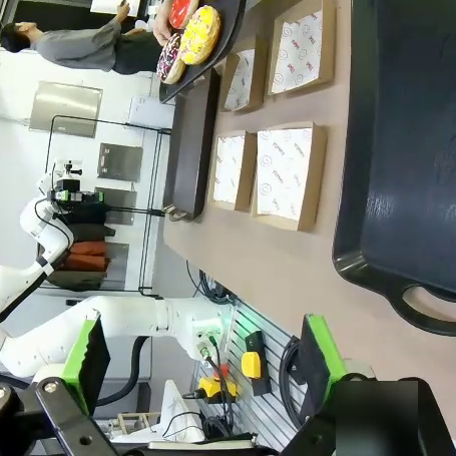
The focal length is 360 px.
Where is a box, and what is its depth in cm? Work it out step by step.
Pixel: (290, 162)
Edges: (283, 229), (293, 123)
Apparent size = sqrt((293 - 283)**2 + (229 - 123)**2) = 106 px
Actual size ~ 15.5 cm
Depth = focal length * actual size / apparent size = 360 * 15.5 / 106 = 52.6 cm
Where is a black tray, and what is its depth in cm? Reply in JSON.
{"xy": [426, 215], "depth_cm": 29.6}
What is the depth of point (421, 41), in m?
0.293
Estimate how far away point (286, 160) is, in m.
0.528
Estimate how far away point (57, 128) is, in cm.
395.8
